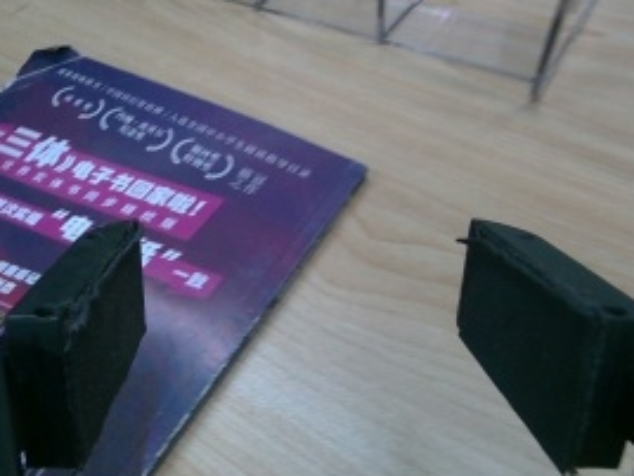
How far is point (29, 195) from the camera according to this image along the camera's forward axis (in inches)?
7.97

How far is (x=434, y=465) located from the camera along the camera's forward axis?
14.9 centimetres

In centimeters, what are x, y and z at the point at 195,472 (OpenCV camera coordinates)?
(-3.6, 6.8, 14.9)

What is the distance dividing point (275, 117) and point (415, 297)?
108mm

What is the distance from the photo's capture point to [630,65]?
0.244m

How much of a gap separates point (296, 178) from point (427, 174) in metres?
0.052

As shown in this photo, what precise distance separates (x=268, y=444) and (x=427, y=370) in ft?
0.175

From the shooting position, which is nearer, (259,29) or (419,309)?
(419,309)

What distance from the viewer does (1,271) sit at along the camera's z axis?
0.181 metres

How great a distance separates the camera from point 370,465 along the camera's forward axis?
14.9 cm

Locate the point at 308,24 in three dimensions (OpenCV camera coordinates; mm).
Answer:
(-5, -117, 279)

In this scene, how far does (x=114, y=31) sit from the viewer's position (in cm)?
28.9

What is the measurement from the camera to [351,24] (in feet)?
0.904

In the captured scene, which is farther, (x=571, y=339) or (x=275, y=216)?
(x=275, y=216)

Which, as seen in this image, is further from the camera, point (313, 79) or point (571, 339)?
point (313, 79)

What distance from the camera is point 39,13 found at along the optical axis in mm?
309

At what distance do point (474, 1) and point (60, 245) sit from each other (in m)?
0.245

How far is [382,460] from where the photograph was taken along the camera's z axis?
15.0 cm

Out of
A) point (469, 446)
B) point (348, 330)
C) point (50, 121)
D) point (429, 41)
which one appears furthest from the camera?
point (429, 41)

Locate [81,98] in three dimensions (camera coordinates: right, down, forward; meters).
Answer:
(-0.114, -0.068, 0.236)

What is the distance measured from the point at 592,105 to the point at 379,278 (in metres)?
0.126

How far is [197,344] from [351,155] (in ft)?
0.339

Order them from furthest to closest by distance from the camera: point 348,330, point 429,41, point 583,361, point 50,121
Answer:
point 429,41
point 50,121
point 348,330
point 583,361
